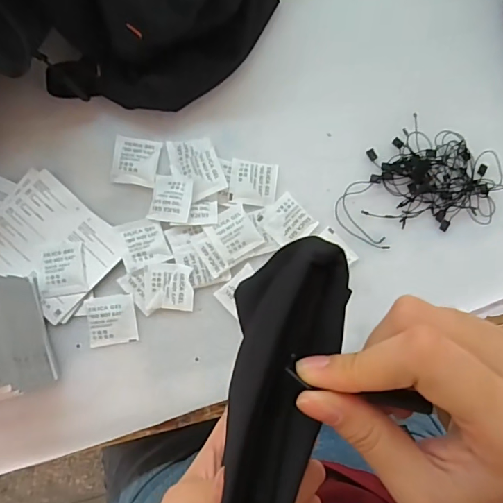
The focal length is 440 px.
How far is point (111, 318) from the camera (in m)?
0.371
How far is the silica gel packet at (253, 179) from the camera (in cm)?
39.2
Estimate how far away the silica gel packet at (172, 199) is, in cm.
37.6
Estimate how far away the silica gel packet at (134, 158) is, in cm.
38.6
